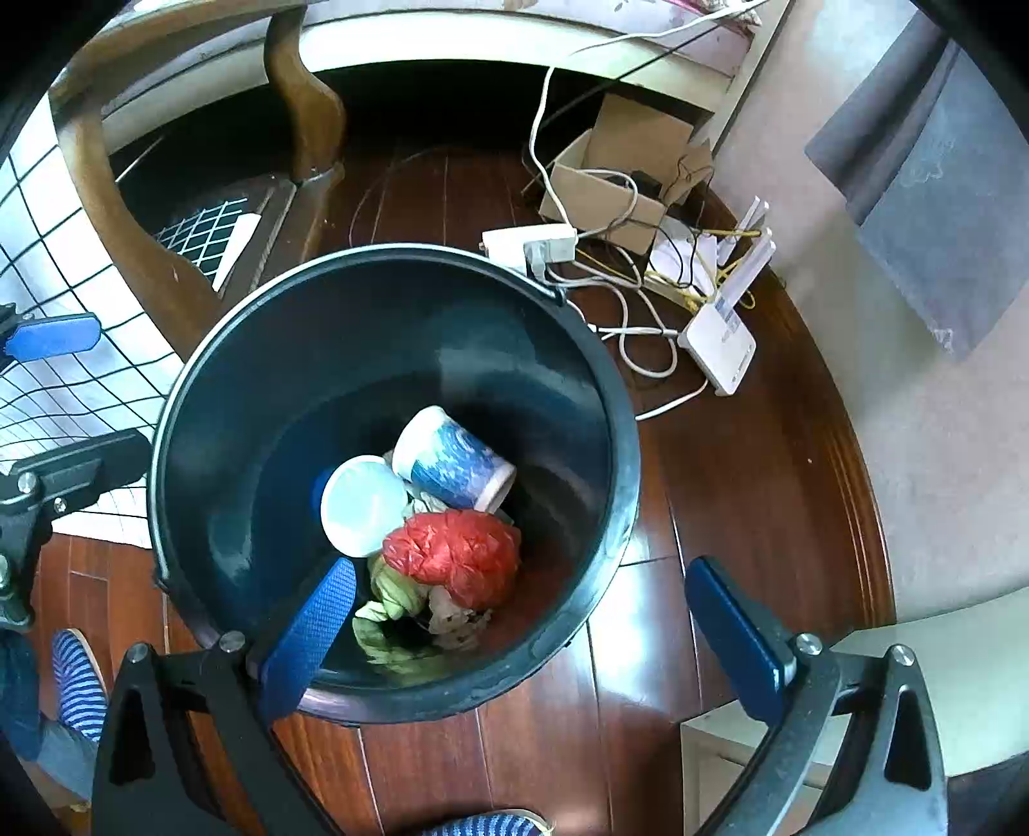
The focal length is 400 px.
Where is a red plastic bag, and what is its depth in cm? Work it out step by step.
Position in the image: (466, 552)
Edge pixels: (406, 522), (512, 580)
Size in the image = √((512 - 406)² + (580 - 522)²) = 121 px
Real size ≈ 8.5 cm
Distance = focal length · real size / size in the image = 400 · 8.5 / 121 = 28.1 cm
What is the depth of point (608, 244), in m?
0.58
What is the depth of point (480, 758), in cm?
29.3
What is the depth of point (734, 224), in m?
0.61
